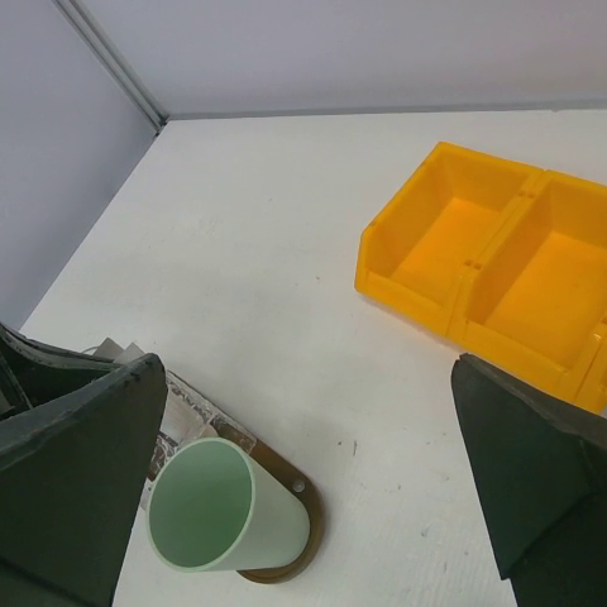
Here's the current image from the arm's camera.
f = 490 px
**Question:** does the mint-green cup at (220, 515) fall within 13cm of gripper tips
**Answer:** no

